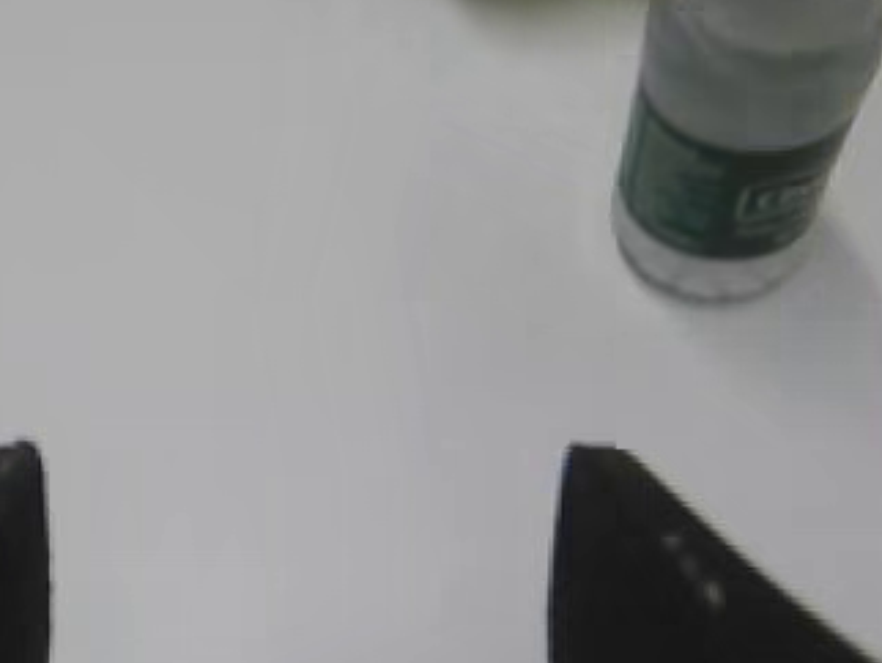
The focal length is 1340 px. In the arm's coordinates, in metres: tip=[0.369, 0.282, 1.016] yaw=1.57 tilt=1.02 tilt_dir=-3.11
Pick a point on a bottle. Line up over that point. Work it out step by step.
Bottle: pixel (768, 26)
Going straight down, the gripper lands: below the picture
Gap right in the picture ≈ 0.110 m
Gap up in the picture ≈ 0.179 m
Picture right, in the arm's axes = (cos(yaw), sin(yaw)) = (cos(1.57), sin(1.57)) = (0.001, 1.000)
Picture up, in the arm's axes = (-sin(yaw), cos(yaw)) = (-1.000, 0.001)
Move = gap right × picture right + gap up × picture up = 0.110 × (0.001, 1.000) + 0.179 × (-1.000, 0.001) = (-0.179, 0.110) m
Target = tip + move = (0.369, 0.282) + (-0.179, 0.110) = (0.190, 0.392) m
Length of the move = √((-0.179)² + 0.110²) = 0.210 m
Lined up before moving (within 0.02 m)? 0.210 ≥ 0.02, so no
